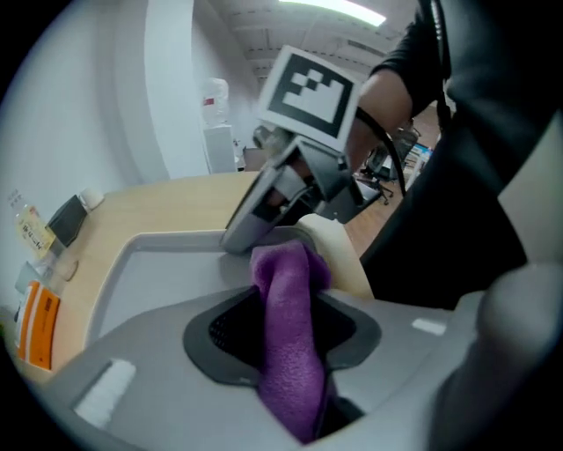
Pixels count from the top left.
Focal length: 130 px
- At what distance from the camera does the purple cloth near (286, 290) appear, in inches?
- 3.4 in
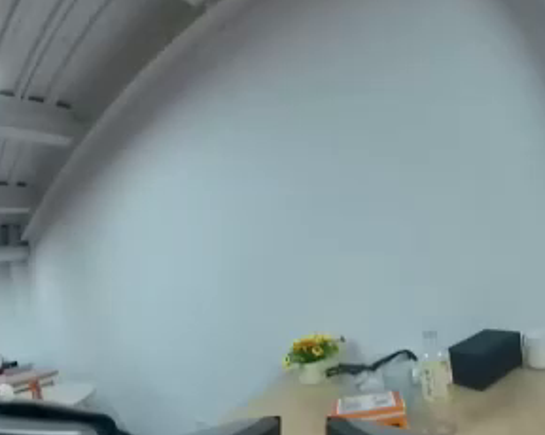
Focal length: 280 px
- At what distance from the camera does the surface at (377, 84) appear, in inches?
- 40.0 in
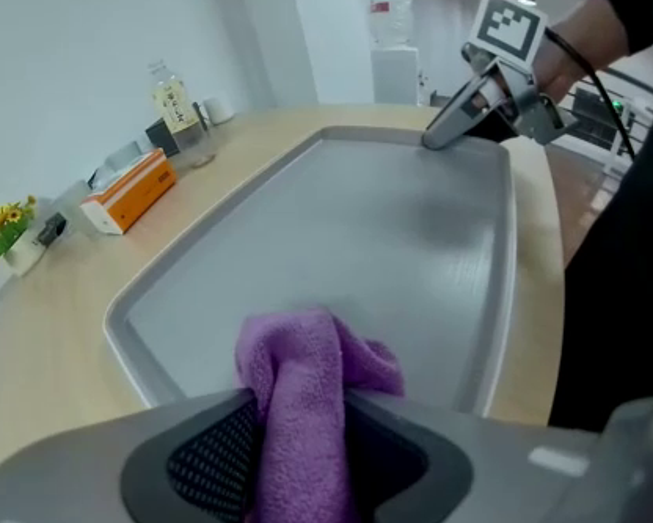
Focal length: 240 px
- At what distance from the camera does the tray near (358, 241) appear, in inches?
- 7.6 in
